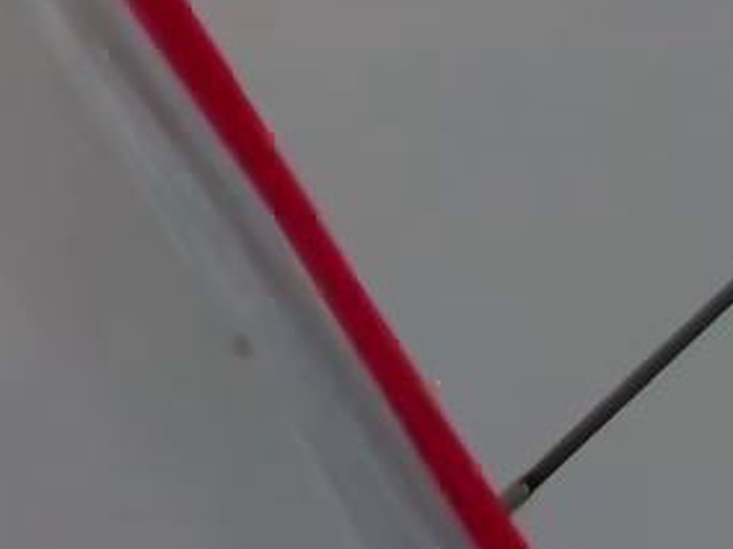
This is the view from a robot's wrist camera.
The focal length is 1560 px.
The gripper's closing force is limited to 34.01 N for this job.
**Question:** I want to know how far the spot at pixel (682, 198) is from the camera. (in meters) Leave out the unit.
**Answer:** 0.322

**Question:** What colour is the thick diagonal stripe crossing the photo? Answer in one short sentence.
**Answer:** The thick diagonal stripe is red.

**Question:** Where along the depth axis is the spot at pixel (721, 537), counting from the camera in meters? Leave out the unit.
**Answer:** 0.319

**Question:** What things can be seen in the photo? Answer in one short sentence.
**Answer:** There is a red diagonal strip, a thin dark rod with a lighter tip, and a plain grey background.

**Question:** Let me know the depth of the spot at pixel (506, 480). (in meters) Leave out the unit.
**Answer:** 0.343

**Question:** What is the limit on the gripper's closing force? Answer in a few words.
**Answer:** 34.01 N

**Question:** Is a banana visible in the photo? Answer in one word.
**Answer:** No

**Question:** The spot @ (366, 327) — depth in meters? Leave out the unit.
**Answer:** 0.354

